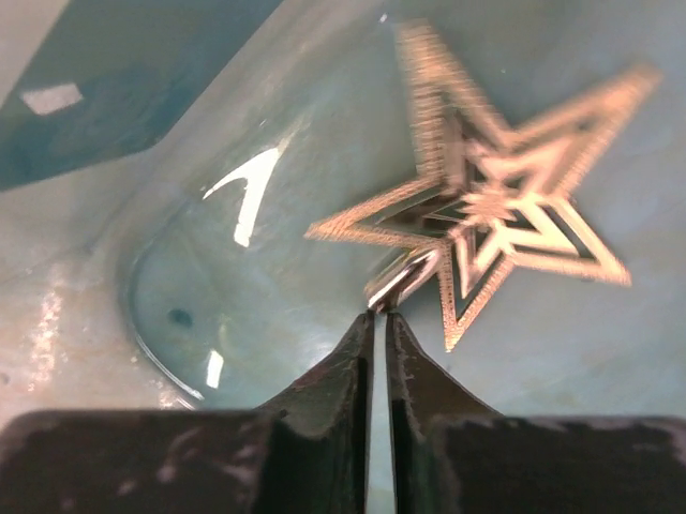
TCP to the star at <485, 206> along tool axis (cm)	1.5
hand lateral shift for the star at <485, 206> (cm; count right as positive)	3.0
